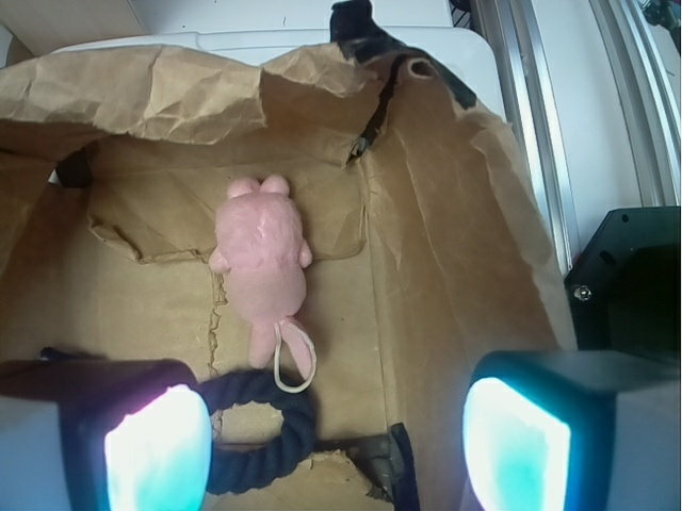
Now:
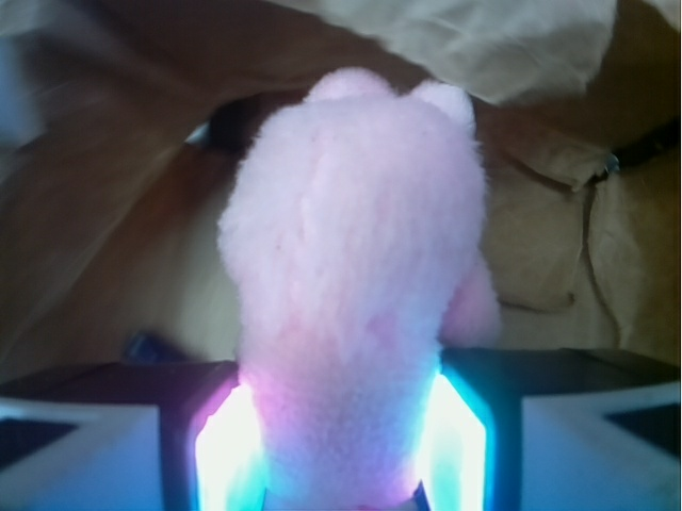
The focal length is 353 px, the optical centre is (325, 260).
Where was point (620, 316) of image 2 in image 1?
[394, 248]
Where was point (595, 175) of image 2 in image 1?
[351, 154]
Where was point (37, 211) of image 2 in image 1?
out of view
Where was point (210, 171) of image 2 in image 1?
[69, 207]
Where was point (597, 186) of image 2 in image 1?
[356, 162]
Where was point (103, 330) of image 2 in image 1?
[16, 352]
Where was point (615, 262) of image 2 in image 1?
[382, 212]
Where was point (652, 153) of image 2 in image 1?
[376, 135]
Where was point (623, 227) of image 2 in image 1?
[381, 186]
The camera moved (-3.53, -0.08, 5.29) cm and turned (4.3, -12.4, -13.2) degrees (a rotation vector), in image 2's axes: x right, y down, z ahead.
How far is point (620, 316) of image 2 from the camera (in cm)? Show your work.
In image 1: (394, 248)
Lens distortion: too large to triangulate
Depth by eye ≈ 12.3 cm
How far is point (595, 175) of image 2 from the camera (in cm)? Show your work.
In image 1: (351, 154)
Lens distortion: too large to triangulate
Depth by eye ≈ 12.0 cm
